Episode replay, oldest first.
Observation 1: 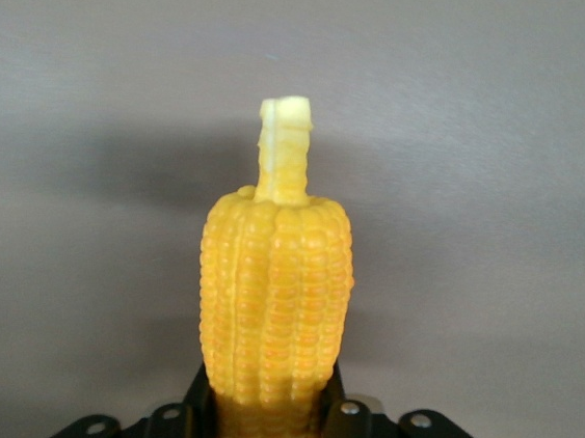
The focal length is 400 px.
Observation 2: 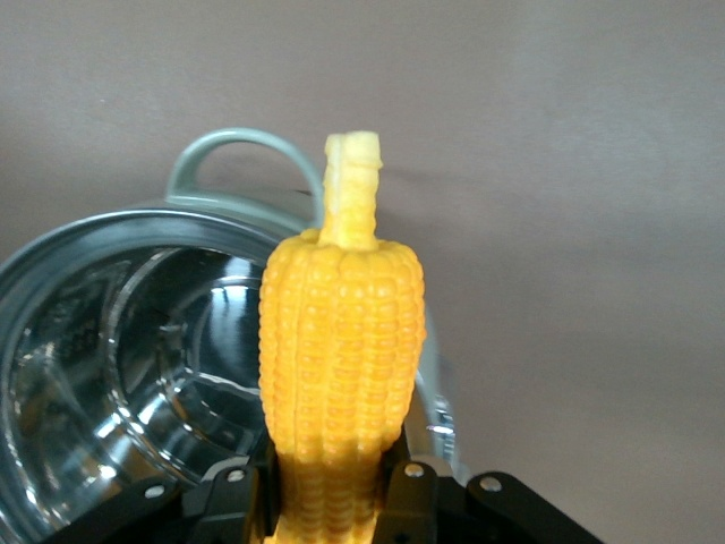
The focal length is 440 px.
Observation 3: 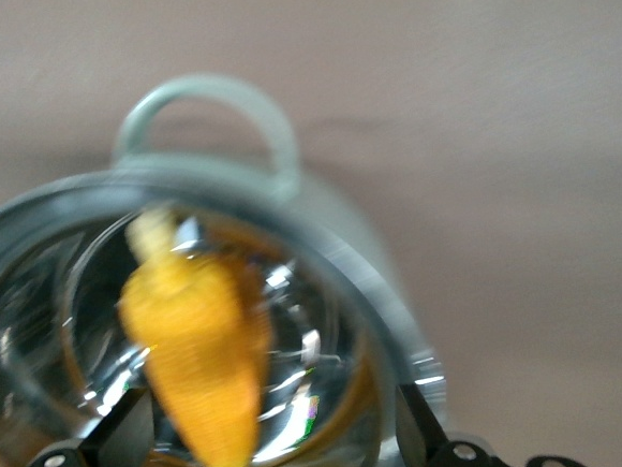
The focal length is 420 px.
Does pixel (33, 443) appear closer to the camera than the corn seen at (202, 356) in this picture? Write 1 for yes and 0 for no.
0
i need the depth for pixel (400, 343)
18.9 centimeters
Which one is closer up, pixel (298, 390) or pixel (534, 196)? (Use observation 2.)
pixel (298, 390)
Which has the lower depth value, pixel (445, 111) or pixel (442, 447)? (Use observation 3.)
pixel (442, 447)
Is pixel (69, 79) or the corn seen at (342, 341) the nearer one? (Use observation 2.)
the corn seen at (342, 341)
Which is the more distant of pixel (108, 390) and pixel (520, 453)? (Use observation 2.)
pixel (520, 453)
